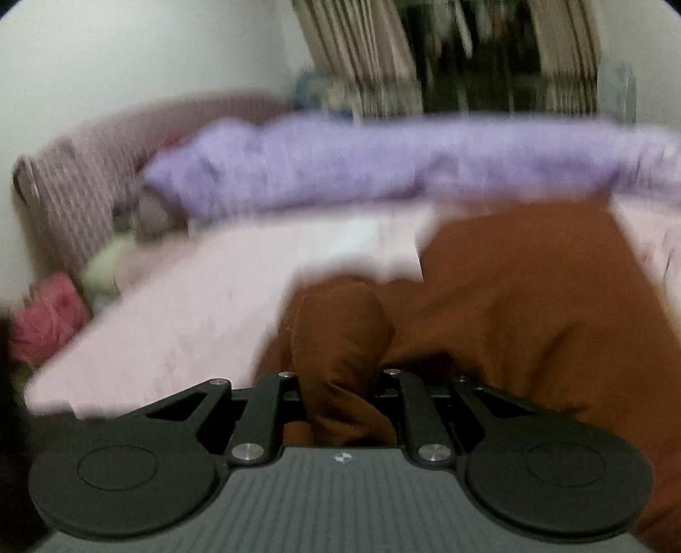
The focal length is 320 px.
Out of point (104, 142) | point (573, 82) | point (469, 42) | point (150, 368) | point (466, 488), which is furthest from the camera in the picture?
point (469, 42)

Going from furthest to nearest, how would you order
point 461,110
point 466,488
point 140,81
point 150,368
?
point 461,110 → point 140,81 → point 150,368 → point 466,488

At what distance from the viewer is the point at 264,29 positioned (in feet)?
6.631

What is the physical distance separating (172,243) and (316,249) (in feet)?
1.617

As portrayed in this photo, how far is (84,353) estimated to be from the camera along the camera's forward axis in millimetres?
359

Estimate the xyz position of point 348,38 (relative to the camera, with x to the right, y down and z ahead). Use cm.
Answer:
(4.7, -197.4, 197.9)

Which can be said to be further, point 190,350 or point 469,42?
point 469,42

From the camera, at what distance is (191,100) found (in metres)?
1.328

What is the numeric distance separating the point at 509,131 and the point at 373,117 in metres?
1.790

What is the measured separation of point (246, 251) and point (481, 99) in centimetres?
341.0

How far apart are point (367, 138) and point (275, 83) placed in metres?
1.963

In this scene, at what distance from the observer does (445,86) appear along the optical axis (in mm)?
2779

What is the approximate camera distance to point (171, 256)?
693 millimetres

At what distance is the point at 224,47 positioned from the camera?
169.6 cm

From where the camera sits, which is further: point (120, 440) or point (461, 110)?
point (461, 110)

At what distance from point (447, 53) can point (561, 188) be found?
9.697 ft

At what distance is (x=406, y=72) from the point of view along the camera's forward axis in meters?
2.021

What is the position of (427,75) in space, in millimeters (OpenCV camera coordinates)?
(882, -2175, 2700)

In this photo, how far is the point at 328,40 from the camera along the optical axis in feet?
6.944

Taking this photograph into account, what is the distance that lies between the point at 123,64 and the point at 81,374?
1.721 m

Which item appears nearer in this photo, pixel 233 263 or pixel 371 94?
pixel 233 263

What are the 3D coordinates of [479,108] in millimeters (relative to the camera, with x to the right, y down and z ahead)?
(1511, -1936, 2873)

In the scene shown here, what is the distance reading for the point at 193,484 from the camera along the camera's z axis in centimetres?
4.3
